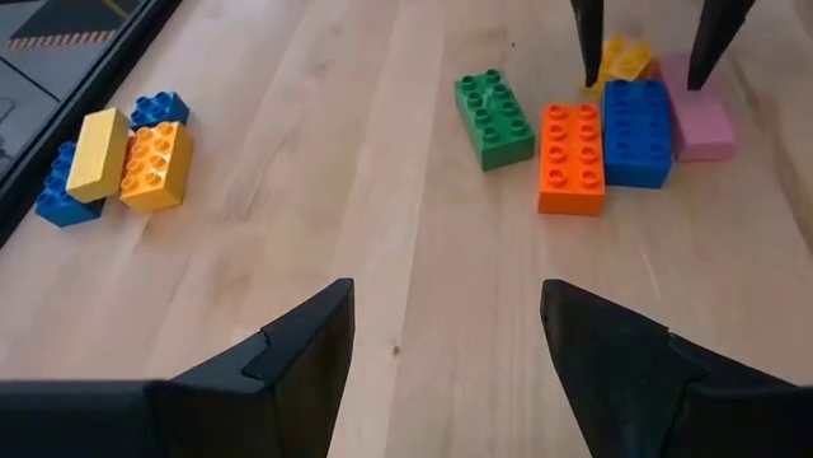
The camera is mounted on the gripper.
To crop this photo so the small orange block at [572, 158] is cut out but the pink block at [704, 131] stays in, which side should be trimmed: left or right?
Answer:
Left
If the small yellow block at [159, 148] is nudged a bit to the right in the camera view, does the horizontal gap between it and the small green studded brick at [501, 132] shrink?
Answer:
Yes
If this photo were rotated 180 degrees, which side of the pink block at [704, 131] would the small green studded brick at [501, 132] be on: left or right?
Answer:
Right
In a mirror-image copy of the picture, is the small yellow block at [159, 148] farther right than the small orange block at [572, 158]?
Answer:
Yes
